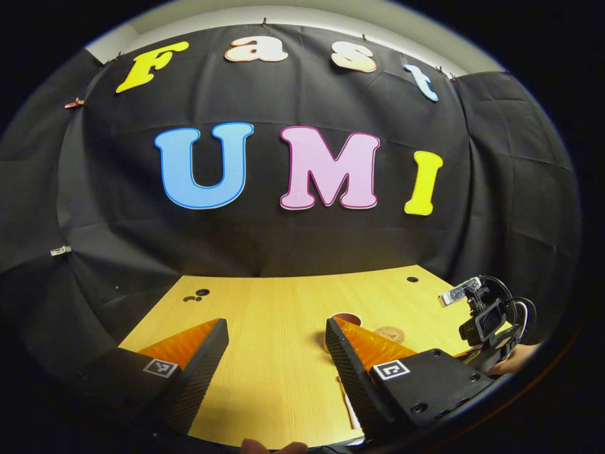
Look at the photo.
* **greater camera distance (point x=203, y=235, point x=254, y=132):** Point x=203, y=235
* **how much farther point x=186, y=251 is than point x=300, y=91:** 11.8 cm
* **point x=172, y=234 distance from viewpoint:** 62.8 cm
